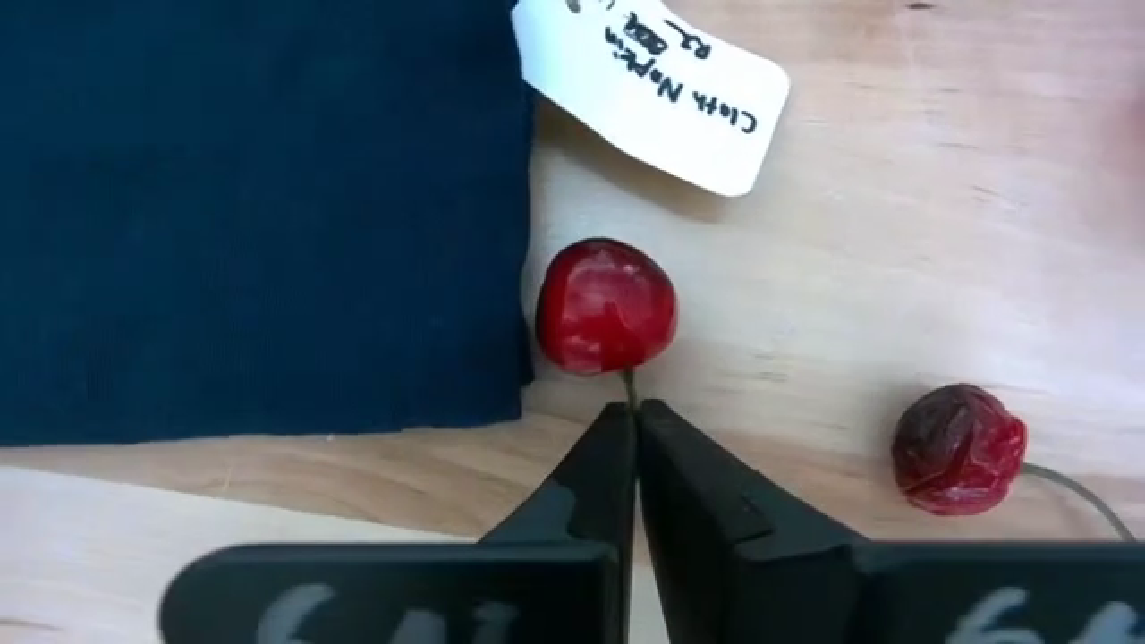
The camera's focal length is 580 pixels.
Which side of the white label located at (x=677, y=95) is the navy cloth located at (x=263, y=149) on in the image, left or right?
=> left
which way does the navy cloth located at (x=263, y=149) need to move to get to the red cherry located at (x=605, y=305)? left or right?
=> right
I need to know whether the red cherry is too wide for fingers that open to 5.7cm. Is it? Return a boolean.
=> false
For reaching the red cherry, does the white label go up or down in the picture?
=> down
Toward the navy cloth located at (x=263, y=149) in the image: is the red cherry moved up or down?
=> up
